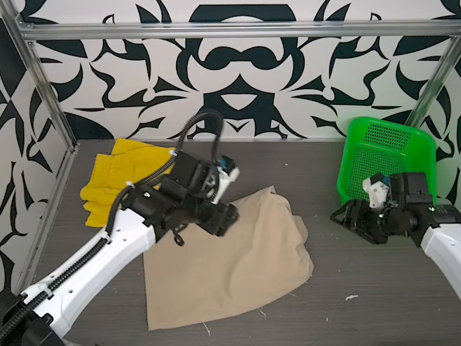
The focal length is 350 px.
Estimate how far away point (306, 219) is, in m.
1.018
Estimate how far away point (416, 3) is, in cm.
93.1
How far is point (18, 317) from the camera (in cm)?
39.8
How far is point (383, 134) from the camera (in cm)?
120.3
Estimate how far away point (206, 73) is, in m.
1.093
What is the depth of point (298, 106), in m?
1.187
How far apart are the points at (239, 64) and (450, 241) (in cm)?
74.4
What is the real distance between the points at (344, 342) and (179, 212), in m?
0.551
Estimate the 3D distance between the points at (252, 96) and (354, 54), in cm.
33.1
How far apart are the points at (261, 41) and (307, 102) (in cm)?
28.4
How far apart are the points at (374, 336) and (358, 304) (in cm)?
7.9
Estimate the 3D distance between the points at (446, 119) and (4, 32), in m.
1.279
